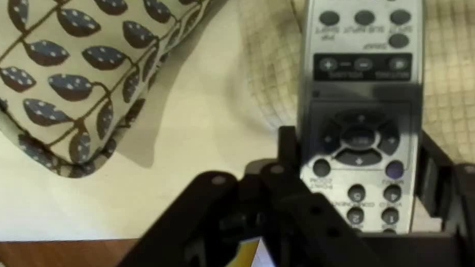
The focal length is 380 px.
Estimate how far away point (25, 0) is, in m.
0.174
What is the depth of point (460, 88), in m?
0.196
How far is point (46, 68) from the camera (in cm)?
18.0
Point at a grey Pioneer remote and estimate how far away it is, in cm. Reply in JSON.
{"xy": [360, 100], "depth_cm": 14.7}
